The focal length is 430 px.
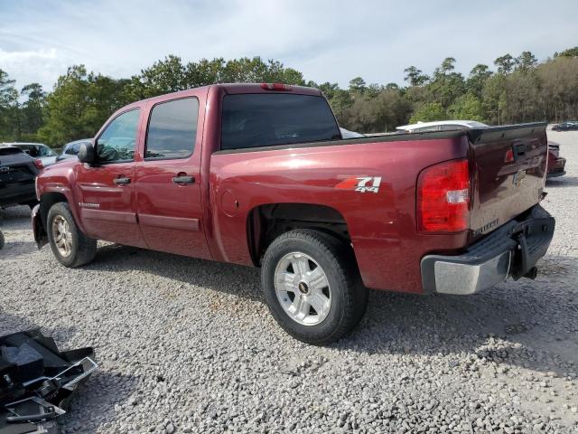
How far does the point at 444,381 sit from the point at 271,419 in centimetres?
110

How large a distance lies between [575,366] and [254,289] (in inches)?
106

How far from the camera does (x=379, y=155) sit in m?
2.57

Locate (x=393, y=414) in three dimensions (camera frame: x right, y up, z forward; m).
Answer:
(0.58, -1.09, 2.40)

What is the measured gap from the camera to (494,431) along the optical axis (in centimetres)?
221

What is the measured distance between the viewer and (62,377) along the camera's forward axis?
2.70m

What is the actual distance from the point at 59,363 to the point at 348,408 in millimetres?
1897

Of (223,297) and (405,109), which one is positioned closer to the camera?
(223,297)

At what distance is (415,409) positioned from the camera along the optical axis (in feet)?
7.98

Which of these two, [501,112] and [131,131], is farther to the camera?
[501,112]

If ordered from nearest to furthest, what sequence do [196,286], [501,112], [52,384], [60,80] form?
[52,384] → [196,286] → [60,80] → [501,112]

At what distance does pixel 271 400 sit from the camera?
2.60 m

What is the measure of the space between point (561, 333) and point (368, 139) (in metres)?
2.03

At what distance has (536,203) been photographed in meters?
3.54

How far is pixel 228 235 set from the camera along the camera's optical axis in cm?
349

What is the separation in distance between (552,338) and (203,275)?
334cm

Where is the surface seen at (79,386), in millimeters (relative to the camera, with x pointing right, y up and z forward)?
(-1318, -1067, 2740)

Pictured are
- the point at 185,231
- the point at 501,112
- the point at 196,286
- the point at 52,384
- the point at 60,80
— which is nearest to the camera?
the point at 52,384

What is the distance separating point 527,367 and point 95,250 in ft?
15.8

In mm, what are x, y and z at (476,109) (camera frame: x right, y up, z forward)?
(16813, 9602, 39000)

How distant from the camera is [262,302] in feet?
13.3

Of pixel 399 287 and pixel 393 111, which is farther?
pixel 393 111

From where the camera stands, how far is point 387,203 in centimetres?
257
